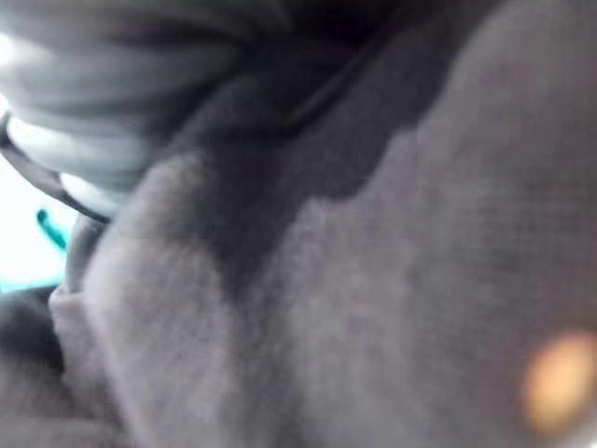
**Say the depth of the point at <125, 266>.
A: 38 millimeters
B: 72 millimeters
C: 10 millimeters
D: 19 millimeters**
B

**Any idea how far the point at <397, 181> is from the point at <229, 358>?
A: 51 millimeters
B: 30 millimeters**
A

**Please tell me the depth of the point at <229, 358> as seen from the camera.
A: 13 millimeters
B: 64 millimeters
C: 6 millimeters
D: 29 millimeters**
B

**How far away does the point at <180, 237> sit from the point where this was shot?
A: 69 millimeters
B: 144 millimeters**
A

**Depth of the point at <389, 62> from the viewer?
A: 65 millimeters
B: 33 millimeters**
A

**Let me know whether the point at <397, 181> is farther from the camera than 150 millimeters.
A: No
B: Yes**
A

